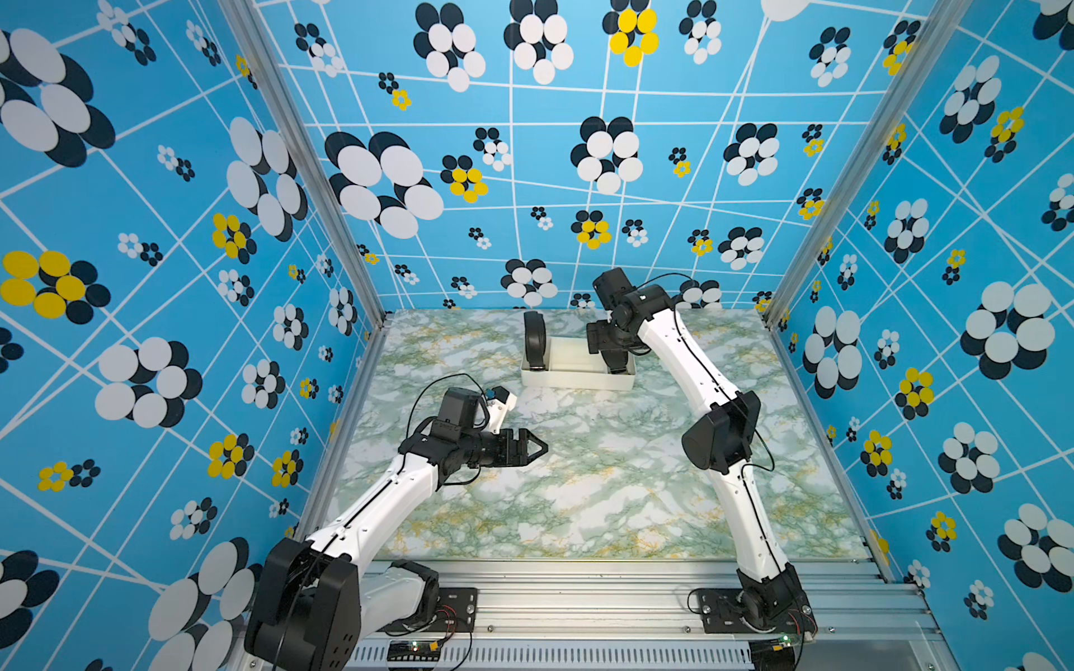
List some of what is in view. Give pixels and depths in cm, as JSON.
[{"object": "long black leather belt", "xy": [536, 329], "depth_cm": 97.0}]
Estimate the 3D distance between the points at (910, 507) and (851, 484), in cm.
15.6
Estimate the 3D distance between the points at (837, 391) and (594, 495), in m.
0.649
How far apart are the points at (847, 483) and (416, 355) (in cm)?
111.8
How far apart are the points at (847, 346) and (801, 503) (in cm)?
38.1
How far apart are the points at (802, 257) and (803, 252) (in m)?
0.013
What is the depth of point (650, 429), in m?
0.991
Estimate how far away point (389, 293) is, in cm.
120.5
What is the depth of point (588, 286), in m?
1.196
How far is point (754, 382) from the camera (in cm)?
107.5
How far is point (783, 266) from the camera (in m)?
1.130
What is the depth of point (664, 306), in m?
0.685
